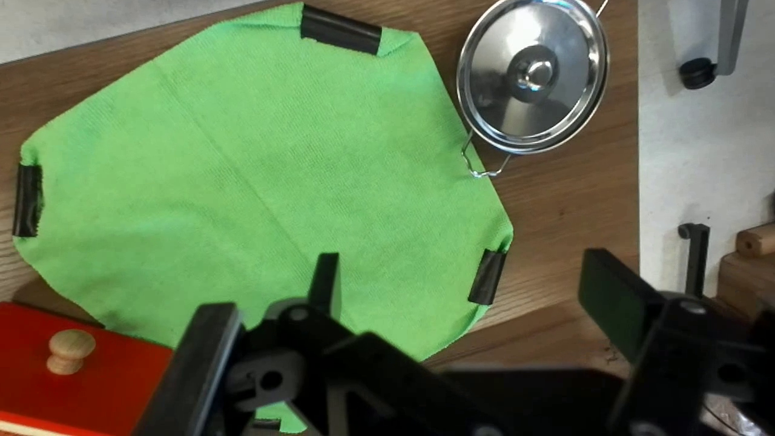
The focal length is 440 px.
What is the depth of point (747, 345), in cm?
10.1
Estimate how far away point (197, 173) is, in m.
0.302
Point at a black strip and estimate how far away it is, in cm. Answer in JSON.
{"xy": [332, 29], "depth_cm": 28.9}
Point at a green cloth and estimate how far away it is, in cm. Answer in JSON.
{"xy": [262, 153], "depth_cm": 30.5}
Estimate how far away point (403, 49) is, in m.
0.303
